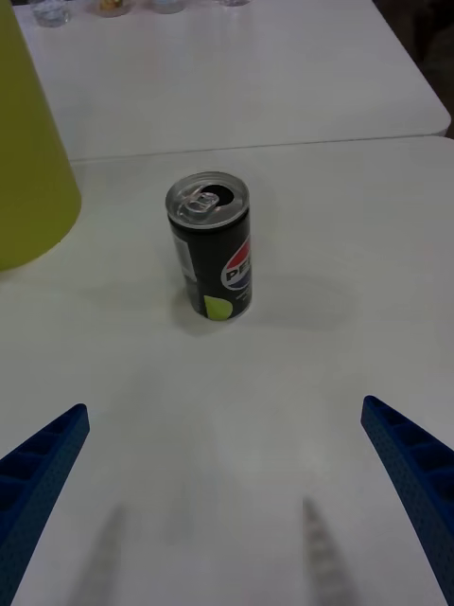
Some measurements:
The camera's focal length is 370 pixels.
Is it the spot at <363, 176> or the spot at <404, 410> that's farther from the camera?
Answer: the spot at <363, 176>
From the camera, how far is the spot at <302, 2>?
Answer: 677 millimeters
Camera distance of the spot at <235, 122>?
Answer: 462 millimeters
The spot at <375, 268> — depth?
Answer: 317 millimeters
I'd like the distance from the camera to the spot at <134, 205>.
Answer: 387 millimeters
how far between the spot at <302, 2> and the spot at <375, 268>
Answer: 639 millimeters
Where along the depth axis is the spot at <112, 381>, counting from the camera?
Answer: 276 millimeters
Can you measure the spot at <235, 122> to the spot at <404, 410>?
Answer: 384 millimeters
